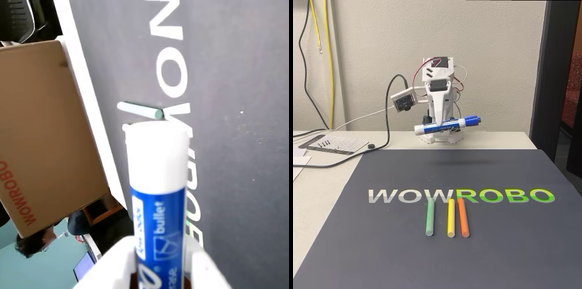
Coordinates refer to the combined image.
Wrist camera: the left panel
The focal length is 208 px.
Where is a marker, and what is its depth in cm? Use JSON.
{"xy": [156, 198], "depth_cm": 7.8}
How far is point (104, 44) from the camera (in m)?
0.245
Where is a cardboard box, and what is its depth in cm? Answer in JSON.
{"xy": [31, 132], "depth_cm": 43.7}
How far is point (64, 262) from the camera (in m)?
2.083
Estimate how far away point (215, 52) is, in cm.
13.1
